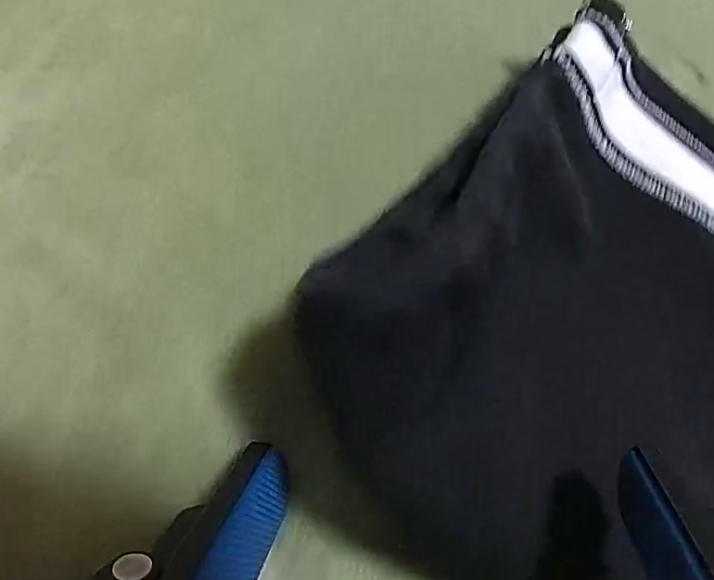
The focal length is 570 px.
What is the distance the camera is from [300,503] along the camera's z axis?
111 millimetres

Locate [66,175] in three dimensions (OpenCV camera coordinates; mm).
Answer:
(-75, -29, 130)

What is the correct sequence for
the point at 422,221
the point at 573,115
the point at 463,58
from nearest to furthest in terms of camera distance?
1. the point at 422,221
2. the point at 573,115
3. the point at 463,58

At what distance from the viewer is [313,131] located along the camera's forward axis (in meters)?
0.167

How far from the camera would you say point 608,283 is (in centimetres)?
16.0

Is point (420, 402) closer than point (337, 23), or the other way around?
point (420, 402)

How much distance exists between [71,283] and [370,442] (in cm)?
7.6

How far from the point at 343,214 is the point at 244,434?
6.7cm

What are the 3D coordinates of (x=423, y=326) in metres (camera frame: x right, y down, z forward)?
(0.015, 0.009, 0.132)

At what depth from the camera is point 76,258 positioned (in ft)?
0.399

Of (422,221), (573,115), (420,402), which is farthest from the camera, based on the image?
(573,115)

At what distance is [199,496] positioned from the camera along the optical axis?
0.105 meters

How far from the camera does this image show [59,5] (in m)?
0.157

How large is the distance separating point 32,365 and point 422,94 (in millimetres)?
155

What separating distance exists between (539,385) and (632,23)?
1.000 feet

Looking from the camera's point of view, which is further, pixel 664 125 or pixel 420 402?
pixel 664 125

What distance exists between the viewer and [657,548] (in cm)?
8.2

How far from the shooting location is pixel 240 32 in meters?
0.179

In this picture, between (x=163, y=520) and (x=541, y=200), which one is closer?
(x=163, y=520)

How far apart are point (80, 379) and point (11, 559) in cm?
4.0

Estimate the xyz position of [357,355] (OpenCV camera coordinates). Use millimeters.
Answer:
(0, 14, 125)

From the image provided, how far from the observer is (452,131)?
192mm
